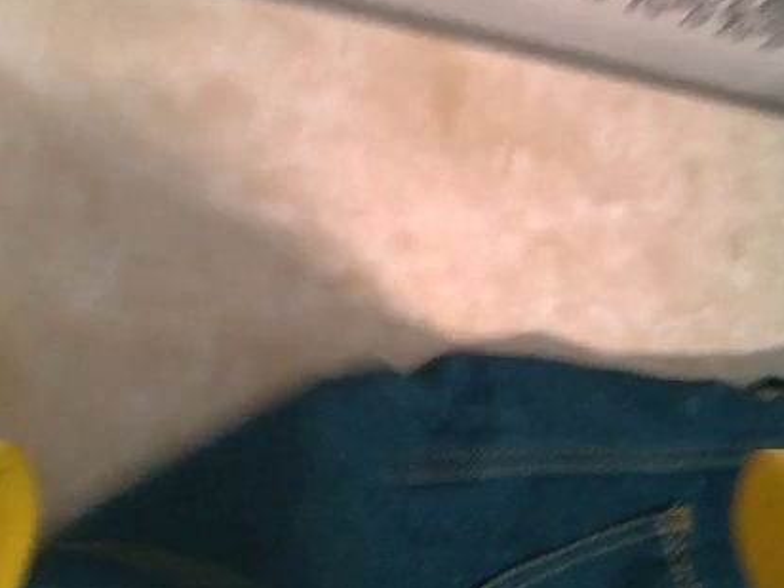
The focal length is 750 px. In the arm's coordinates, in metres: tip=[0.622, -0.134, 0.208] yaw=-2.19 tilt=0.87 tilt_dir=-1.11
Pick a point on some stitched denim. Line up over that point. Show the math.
Stitched denim: at (476, 507)
Where the gripper would land: (119, 447)
Offset right in the picture ≈ 0.133 m
Offset up in the picture ≈ -0.023 m
Picture right, in the arm's axes = (cos(yaw), sin(yaw)) = (cos(-2.19), sin(-2.19)) = (-0.580, -0.814)
Picture up, in the arm's axes = (-sin(yaw), cos(yaw)) = (0.814, -0.580)
Move = offset right × picture right + offset up × picture up = 0.133 × (-0.580, -0.814) + (-0.023) × (0.814, -0.580) = (-0.096, -0.095) m
Goal = tip + move = (0.622, -0.134) + (-0.096, -0.095) = (0.526, -0.229) m
Length of the move = √((-0.096)² + (-0.095)²) = 0.135 m
Lined up before the move (within 0.02 m)? 0.135 ≥ 0.02, so no
